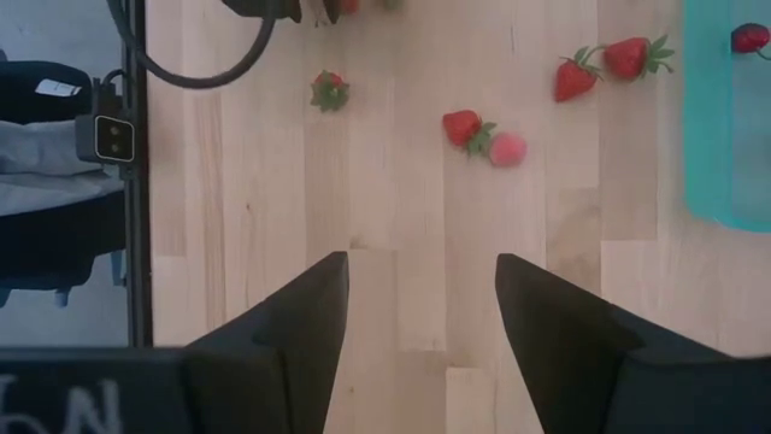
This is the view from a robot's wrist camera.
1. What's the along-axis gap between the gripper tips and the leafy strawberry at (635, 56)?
About 257 mm along the axis.
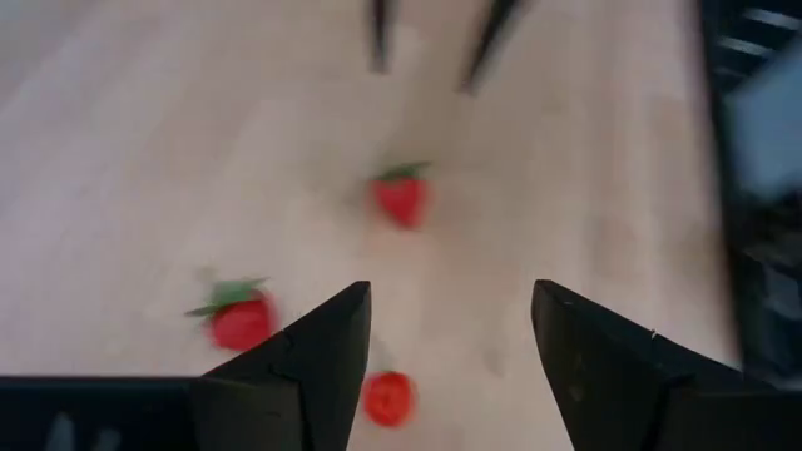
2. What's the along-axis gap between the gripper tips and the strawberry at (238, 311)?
About 68 mm along the axis.
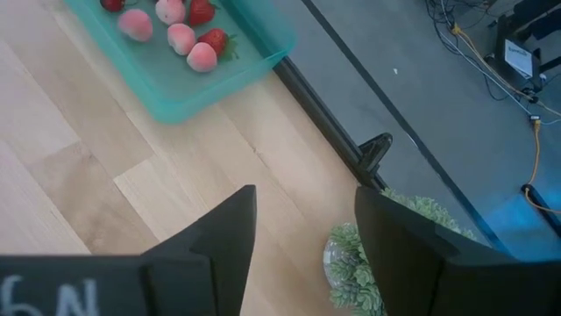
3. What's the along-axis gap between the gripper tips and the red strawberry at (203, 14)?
About 296 mm along the axis.
